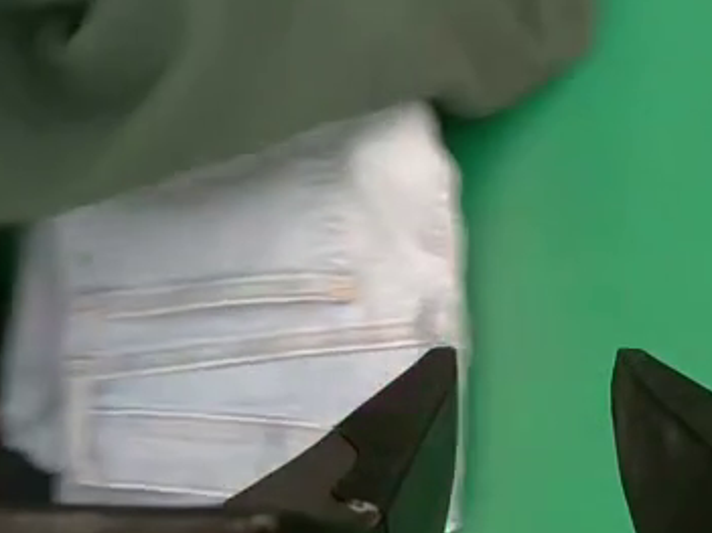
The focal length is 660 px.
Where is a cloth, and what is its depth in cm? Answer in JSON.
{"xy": [240, 292], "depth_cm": 34.0}
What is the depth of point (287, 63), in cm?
30.2
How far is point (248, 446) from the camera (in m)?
0.332
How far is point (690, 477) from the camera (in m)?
0.075
